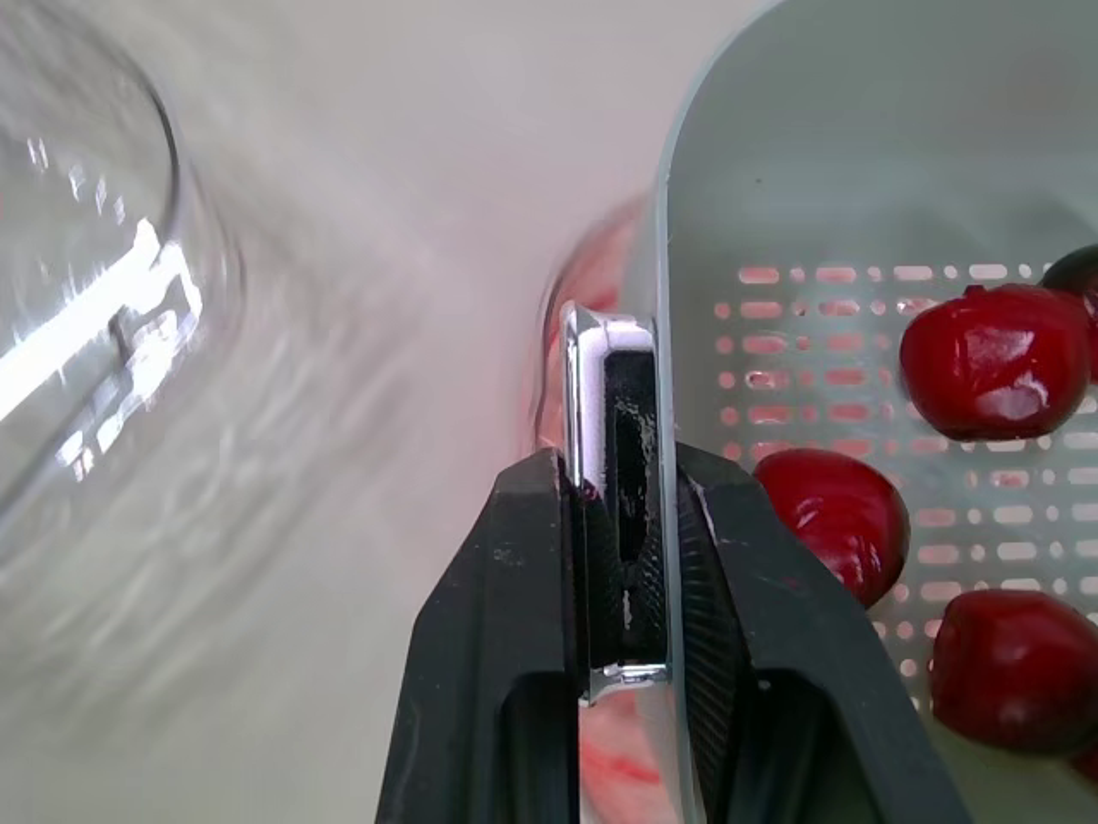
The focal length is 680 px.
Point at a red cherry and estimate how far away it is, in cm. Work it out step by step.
Pixel: (997, 359)
Edge pixels: (991, 291), (999, 439)
Size in pixels = √((999 - 991)² + (439 - 291)²) = 148 px
Actual size ≈ 2.9 cm
Depth = focal length · actual size / size in pixels = 680 · 2.9 / 148 = 13.3 cm
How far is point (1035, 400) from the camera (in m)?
0.126
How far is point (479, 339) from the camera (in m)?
0.224
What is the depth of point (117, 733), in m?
0.185
